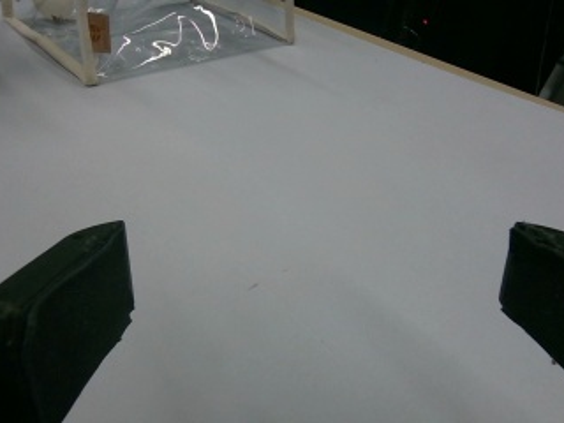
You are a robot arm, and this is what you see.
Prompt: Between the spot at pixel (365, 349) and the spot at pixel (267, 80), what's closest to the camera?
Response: The spot at pixel (365, 349).

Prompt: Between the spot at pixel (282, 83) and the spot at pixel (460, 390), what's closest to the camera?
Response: The spot at pixel (460, 390).

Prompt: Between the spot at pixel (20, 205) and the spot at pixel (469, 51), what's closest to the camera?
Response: The spot at pixel (20, 205).

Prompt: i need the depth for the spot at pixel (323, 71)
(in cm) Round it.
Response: About 40 cm.

